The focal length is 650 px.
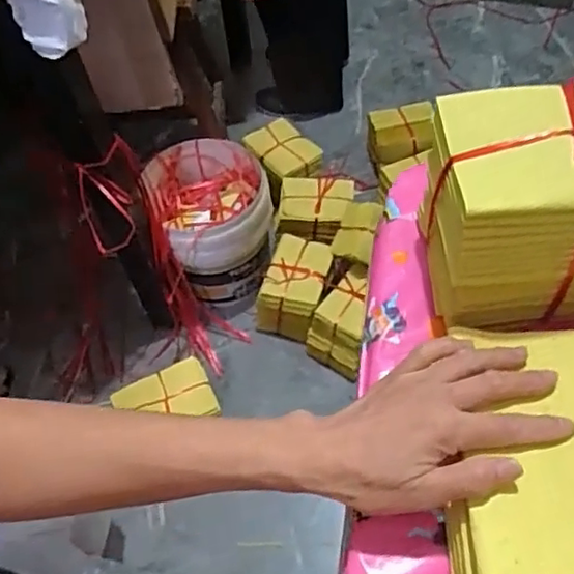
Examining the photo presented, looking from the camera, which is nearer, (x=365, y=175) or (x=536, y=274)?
(x=536, y=274)

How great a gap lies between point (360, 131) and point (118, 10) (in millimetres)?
723

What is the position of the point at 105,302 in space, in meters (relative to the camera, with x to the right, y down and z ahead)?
(-0.400, 0.032, 1.479)

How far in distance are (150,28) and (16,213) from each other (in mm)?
535

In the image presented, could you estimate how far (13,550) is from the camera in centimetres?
73.6

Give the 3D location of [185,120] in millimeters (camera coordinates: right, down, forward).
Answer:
(-240, -398, 1564)

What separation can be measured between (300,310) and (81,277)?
1.723ft

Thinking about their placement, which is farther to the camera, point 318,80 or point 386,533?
point 318,80

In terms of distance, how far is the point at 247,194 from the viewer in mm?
1306

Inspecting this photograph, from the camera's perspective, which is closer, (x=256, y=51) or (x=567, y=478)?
(x=567, y=478)

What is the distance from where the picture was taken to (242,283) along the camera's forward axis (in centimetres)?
135.7

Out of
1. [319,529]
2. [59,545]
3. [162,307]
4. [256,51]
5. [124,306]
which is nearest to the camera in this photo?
[59,545]

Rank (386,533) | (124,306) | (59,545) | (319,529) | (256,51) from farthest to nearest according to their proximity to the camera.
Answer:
(256,51)
(124,306)
(319,529)
(59,545)
(386,533)

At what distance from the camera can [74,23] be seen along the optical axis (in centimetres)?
80.0

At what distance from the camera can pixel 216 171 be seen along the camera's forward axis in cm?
131.5

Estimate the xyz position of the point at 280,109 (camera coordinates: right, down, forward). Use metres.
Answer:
(-0.017, -0.488, 1.771)

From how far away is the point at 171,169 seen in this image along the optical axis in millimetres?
1318

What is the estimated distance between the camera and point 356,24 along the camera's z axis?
192.2cm

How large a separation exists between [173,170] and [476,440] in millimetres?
1050

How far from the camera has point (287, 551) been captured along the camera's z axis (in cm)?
110.5

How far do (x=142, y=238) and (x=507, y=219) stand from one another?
905mm

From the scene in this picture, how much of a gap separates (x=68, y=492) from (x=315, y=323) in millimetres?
900

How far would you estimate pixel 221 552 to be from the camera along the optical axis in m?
1.128
